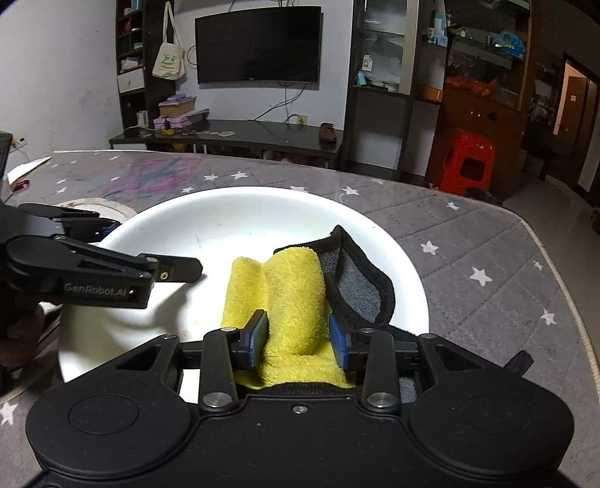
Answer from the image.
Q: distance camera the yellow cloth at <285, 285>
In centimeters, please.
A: 14.0
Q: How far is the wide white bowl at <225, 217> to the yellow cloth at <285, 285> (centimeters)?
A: 13.3
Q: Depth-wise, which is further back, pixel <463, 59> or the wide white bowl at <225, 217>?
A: pixel <463, 59>
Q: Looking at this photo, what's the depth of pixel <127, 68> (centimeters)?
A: 179.7
